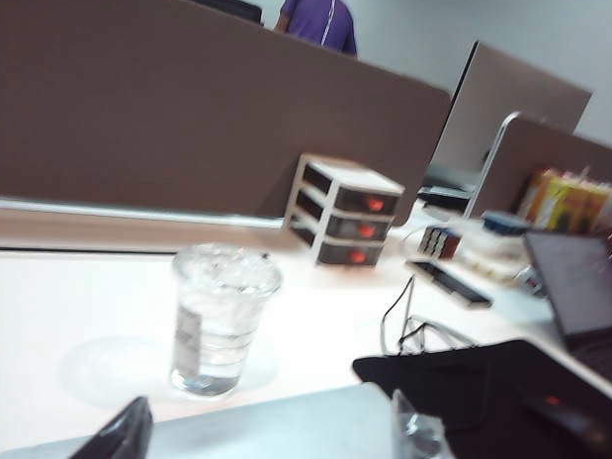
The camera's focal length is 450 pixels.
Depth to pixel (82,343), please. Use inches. Roughly 17.0in.
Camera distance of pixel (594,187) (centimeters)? 107.4cm, roughly.
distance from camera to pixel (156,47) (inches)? I'd say 25.4in.
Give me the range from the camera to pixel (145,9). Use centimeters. 61.8cm from the camera.
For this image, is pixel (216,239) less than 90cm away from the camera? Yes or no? Yes.
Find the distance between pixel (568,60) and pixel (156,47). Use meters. Looks like 2.010m.
